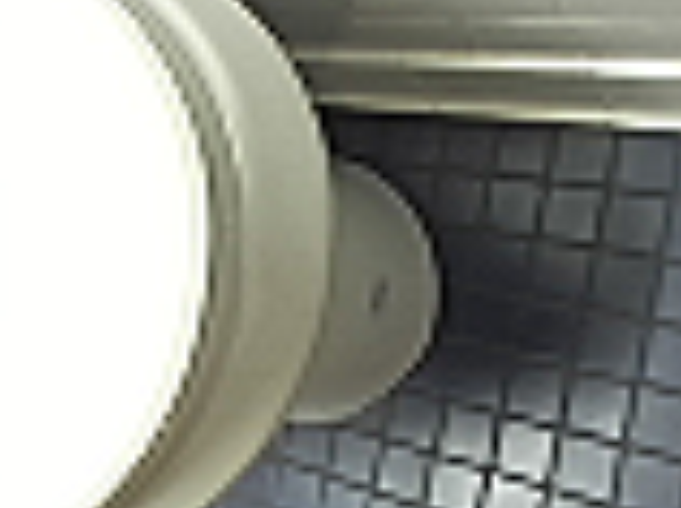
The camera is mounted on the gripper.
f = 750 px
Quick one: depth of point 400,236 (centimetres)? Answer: 64.8 cm
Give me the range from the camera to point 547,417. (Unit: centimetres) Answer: 65.6 cm
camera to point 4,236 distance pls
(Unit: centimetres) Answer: 32.8 cm
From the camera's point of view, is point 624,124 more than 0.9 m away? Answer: No
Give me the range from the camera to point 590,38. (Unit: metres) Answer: 0.534 m
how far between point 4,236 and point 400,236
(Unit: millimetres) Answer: 377 mm
